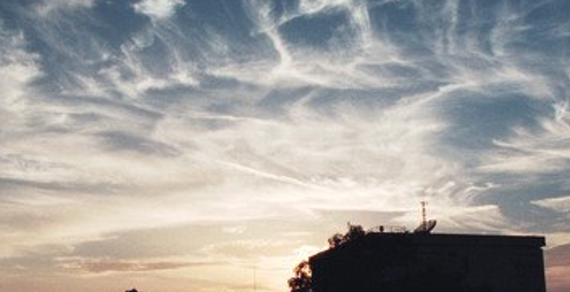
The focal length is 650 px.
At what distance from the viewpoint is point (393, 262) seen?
48030mm

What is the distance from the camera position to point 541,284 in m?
77.7

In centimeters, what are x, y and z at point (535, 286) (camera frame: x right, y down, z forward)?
(3048, 1722, 7707)

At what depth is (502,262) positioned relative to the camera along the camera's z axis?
3040 inches

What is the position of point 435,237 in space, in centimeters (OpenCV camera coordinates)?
(1799, 1109, 7610)

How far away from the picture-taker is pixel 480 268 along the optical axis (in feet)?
248

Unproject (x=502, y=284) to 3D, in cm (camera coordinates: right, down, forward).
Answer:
(2612, 1672, 7605)

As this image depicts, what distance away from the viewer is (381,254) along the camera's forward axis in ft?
156

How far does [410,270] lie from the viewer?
48.7 metres

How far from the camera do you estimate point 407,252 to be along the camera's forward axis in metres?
50.5

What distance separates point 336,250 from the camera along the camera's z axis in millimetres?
52270

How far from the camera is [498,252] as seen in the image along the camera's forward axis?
77386 millimetres
